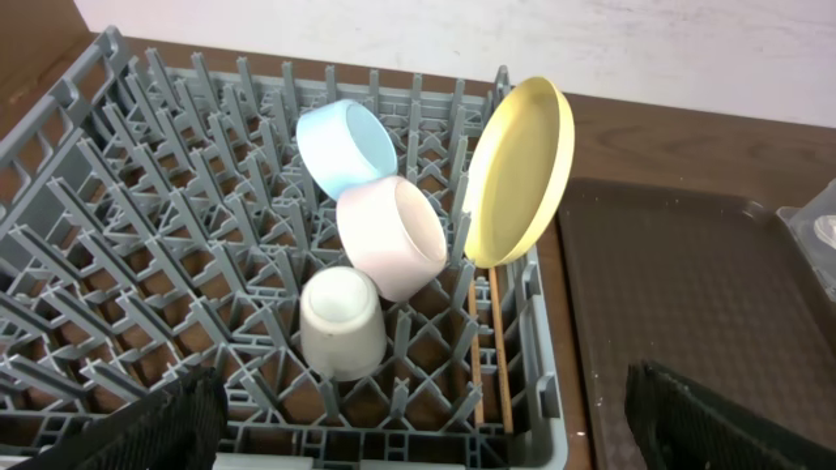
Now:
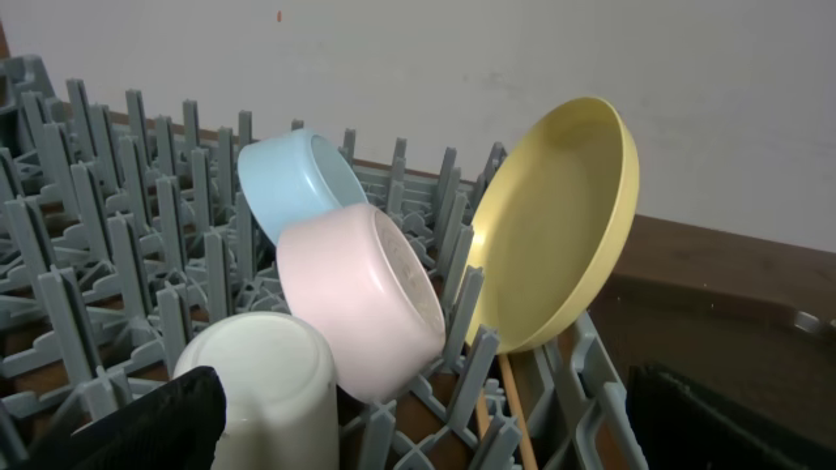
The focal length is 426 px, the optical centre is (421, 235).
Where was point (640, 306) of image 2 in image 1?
[613, 204]
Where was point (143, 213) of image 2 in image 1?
[230, 159]
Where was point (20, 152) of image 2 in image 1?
[126, 108]
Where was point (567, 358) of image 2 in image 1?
[521, 273]
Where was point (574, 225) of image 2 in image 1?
[536, 180]
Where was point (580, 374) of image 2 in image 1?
[527, 283]
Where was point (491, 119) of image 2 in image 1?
[504, 25]
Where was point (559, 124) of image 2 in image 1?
[536, 90]
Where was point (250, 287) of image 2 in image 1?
[317, 217]
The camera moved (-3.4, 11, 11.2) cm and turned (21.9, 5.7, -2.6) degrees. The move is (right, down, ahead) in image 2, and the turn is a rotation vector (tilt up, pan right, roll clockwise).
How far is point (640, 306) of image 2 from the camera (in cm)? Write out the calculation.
Same point in image 1: (613, 204)
Lens distortion: small
Without the rotation = (613, 204) rotated by (-21.9, -5.7, 2.6) degrees = (569, 377)
Shift in x = 569 - 640 = -71 px
Pixels from centre = 569 - 421 = 148 px
Depth = (focal length * move right - pixels from centre * move ahead) / shift = (426 * (-3.4) - 148 * 11.2) / (-71) = (-1448.4 - 1657.6) / (-71) = -3106 / (-71) = 43.7 cm
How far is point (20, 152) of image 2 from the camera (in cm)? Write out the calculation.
Same point in image 1: (126, 108)
Lens distortion: small
Without the rotation = (126, 108) rotated by (-21.9, -5.7, 2.6) degrees = (77, 257)
Shift in y = 257 - 152 = 105 px
Pixels from centre = 257 - 235 = 22 px
Depth = (focal length * move down - pixels from centre * move ahead) / shift = (426 * 11 - 22 * 11.2) / 105 = (4686 - 246.4) / 105 = 4439.6 / 105 = 42.3 cm
